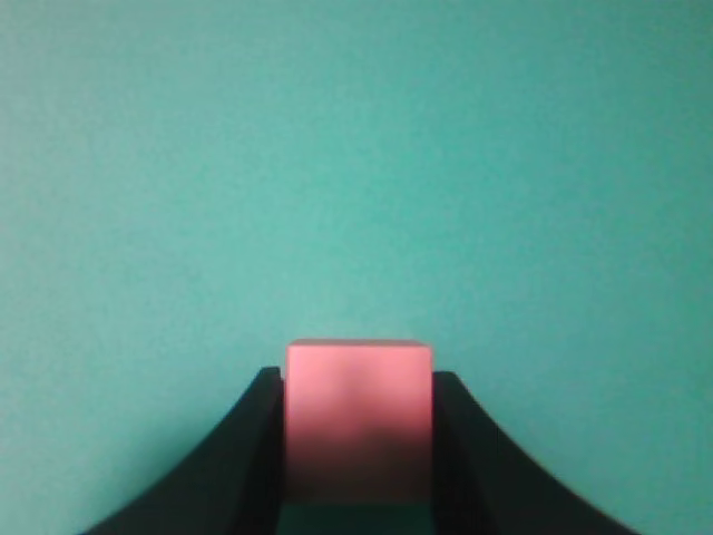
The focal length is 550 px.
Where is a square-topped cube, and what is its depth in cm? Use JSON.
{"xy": [358, 395], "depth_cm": 10.8}
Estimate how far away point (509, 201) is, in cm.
14.3
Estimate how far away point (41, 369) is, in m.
0.135
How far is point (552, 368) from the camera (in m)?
0.138
